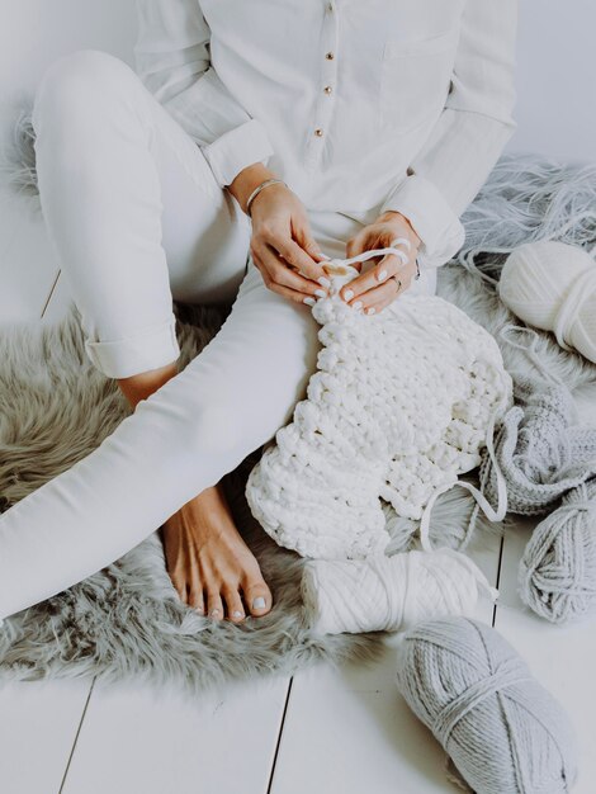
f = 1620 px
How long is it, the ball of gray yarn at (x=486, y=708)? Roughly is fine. 0.2m
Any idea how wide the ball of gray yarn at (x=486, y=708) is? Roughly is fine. 0.1m
